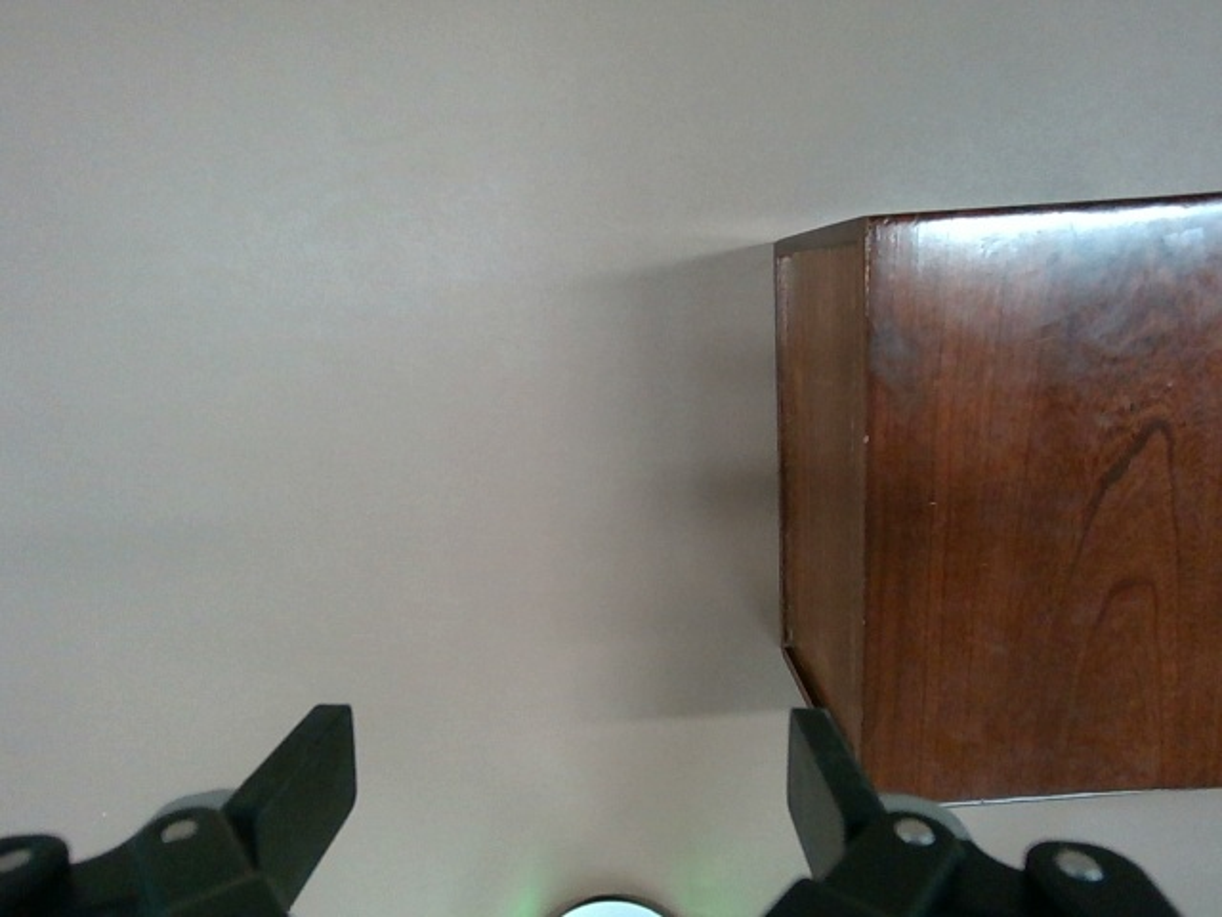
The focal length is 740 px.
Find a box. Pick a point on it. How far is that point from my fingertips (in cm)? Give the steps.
Where the fingertips would meet: at (570, 746), depth ≈ 16.4 cm
Box: at (1032, 497), depth ≈ 40.1 cm
Forward = object depth - fingertip depth = 40.1 - 16.4 = 23.7 cm
Right of the fingertips ≈ 23.6 cm
Down from the fingertips ≈ -4.5 cm
Distance = √(forward² + right² + down²) = √(23.7² + 23.6² + (-4.5)²) = 33.7 cm
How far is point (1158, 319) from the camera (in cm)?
37.9
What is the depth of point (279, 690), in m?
0.657
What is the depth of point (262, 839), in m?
0.114
